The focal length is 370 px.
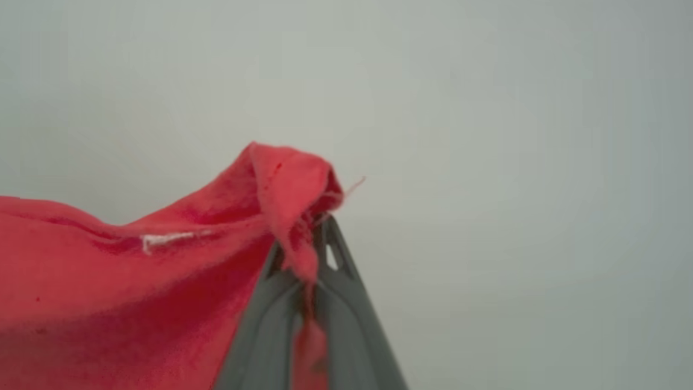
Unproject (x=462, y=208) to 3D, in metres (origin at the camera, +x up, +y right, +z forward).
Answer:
(-0.012, 0.105, 0.351)

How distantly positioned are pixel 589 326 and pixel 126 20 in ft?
1.77

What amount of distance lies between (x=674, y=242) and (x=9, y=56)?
695mm

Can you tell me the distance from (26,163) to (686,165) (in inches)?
27.27

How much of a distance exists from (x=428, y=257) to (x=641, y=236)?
0.18 meters

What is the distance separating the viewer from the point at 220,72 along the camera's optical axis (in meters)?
0.34

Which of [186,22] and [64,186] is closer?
[186,22]

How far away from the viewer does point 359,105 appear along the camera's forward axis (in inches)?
13.13

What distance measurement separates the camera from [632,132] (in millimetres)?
318

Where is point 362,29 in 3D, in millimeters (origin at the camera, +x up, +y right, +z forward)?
(141, 13, 314)

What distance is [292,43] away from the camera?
12.75 inches

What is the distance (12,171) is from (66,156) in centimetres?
10.1

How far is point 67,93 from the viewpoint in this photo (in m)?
0.37

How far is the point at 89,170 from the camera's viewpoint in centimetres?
39.9

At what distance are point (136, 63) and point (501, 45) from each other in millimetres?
342

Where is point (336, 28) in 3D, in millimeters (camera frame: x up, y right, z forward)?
(143, -9, 316)

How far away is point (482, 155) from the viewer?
0.33 meters

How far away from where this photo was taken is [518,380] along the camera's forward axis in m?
0.40

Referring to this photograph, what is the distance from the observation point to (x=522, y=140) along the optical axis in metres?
0.32

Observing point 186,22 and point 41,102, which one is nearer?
point 186,22

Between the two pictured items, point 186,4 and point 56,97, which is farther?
point 56,97
